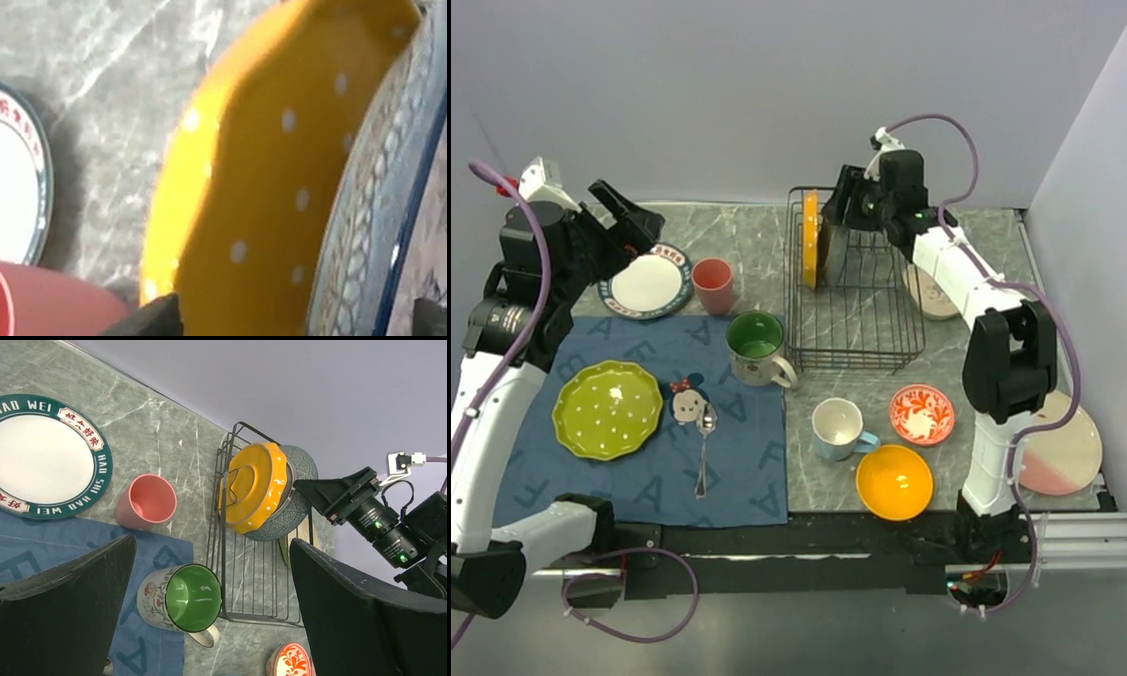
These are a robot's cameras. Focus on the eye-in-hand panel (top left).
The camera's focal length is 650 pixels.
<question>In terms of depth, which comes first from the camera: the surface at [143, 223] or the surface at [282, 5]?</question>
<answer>surface at [282, 5]</answer>
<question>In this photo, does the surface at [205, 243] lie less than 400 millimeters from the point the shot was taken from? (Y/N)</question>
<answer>Y</answer>
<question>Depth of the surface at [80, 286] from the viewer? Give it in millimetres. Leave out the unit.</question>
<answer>393</answer>
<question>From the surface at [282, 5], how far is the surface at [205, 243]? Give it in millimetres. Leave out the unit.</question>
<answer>77</answer>
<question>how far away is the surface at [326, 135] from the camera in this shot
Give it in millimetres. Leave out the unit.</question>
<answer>225</answer>
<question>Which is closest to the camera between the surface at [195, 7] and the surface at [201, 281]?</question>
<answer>surface at [201, 281]</answer>
